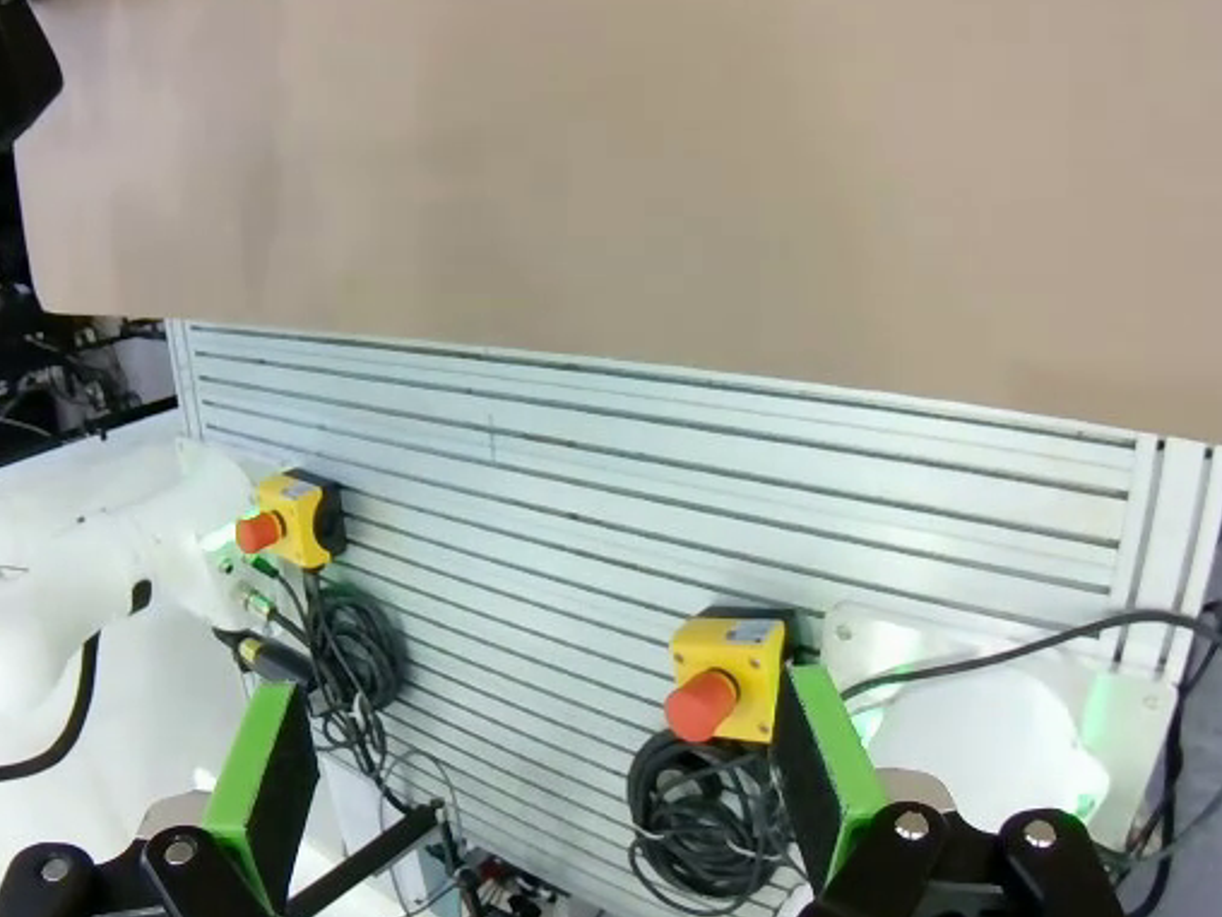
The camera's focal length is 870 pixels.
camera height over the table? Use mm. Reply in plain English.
The camera is 363 millimetres above the table.
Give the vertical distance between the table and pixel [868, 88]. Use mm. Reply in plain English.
Measured up from the table, pixel [868, 88] is at 0 millimetres.
